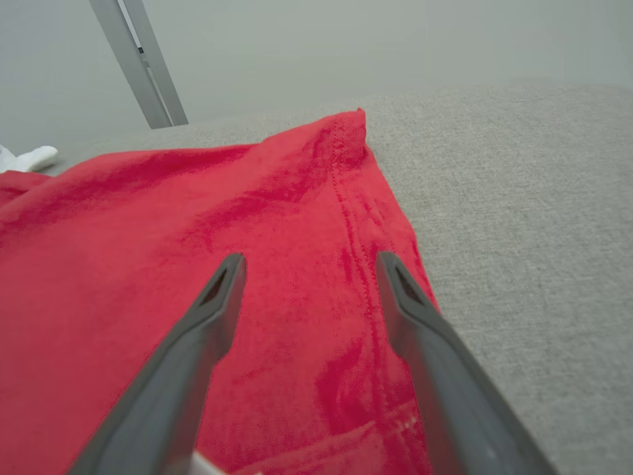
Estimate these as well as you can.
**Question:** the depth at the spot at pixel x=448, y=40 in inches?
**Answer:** 21.4 in

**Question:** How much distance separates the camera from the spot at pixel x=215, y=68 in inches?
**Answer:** 21.9 in

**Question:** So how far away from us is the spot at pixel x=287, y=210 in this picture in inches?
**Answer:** 6.9 in

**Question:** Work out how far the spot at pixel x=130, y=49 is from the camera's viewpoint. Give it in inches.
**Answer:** 20.6 in

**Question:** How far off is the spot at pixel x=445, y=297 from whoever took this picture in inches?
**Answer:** 5.2 in

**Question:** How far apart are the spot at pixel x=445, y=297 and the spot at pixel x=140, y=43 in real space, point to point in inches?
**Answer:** 24.7 in

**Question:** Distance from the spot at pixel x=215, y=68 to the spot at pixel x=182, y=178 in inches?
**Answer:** 17.7 in

